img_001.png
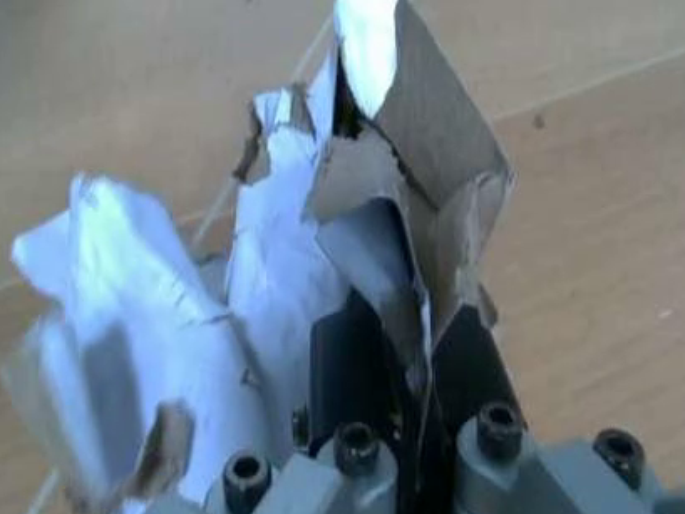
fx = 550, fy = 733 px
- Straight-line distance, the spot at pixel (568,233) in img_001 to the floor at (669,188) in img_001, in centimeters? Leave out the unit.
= 3.9
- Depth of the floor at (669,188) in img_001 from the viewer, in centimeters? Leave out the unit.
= 18.9
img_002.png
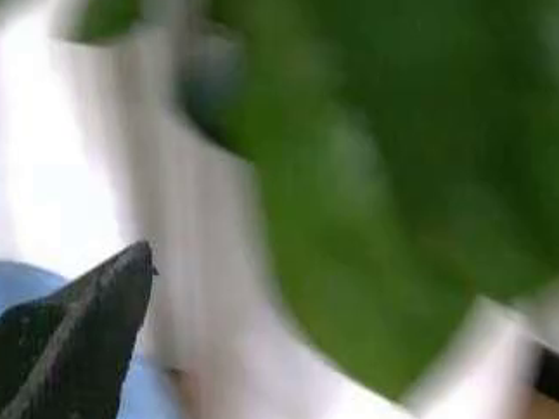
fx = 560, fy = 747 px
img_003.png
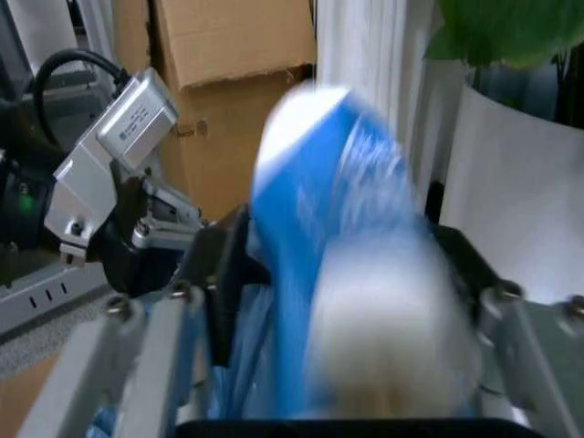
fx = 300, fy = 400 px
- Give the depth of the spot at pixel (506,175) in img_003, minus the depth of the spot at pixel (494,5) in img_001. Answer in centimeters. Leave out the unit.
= 15.0
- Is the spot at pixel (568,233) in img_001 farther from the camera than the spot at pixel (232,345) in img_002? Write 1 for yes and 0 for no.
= 0
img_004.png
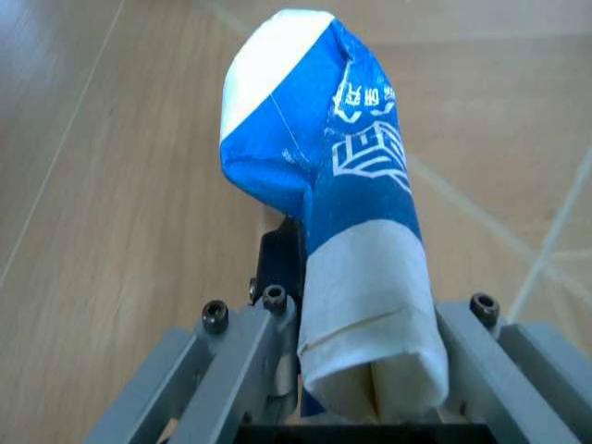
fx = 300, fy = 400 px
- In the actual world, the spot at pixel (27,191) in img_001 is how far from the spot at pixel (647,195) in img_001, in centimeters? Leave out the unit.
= 22.5
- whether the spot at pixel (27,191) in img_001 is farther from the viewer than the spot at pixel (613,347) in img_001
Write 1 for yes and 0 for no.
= 1
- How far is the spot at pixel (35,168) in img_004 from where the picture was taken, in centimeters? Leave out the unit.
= 19.4
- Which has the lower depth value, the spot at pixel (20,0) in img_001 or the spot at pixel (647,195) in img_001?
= spot at pixel (647,195) in img_001
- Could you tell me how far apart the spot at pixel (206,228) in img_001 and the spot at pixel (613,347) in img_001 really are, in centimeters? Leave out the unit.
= 13.7
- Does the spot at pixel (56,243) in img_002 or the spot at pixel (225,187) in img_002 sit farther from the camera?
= spot at pixel (56,243) in img_002
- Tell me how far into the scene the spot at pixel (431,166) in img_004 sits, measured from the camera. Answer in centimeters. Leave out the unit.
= 17.5
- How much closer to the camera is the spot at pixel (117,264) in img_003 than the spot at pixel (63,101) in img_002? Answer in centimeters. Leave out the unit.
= 48.7
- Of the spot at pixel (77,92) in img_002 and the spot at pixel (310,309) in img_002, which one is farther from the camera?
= spot at pixel (77,92) in img_002
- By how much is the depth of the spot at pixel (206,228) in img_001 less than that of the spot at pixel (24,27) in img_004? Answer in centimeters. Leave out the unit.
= 7.2
